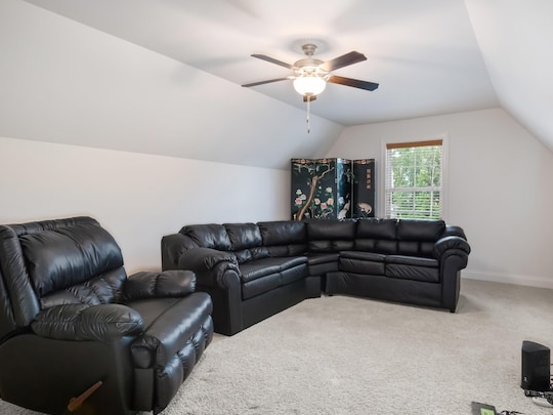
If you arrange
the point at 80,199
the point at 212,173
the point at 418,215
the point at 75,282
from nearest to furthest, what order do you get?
the point at 75,282 → the point at 80,199 → the point at 212,173 → the point at 418,215

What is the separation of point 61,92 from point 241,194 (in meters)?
2.83

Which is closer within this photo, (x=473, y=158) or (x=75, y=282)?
(x=75, y=282)

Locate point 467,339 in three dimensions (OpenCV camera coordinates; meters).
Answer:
(1.72, 1.19, 3.05)

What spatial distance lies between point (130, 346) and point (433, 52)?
325cm

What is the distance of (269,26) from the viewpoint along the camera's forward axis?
2625 mm

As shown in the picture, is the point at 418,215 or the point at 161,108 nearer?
the point at 161,108

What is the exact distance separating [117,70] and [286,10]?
163 cm

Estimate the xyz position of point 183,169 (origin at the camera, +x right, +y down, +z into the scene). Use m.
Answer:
(-1.19, -0.49, 4.58)

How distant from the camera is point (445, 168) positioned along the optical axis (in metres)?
5.46

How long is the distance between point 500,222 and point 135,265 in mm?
5057

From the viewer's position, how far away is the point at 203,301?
264 cm

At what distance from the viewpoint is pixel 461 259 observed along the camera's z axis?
374 cm

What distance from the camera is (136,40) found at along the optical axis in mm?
2909

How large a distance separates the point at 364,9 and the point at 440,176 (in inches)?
154

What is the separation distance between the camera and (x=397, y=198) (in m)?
6.05

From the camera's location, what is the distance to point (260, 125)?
16.2 ft

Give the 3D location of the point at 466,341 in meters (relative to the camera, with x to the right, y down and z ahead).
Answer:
(1.69, 1.19, 3.01)

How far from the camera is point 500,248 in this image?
5.02 metres

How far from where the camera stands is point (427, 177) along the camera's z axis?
571 cm

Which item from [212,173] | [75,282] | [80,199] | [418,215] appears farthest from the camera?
[418,215]

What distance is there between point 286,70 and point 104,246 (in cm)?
241

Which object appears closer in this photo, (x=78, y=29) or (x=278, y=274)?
(x=78, y=29)
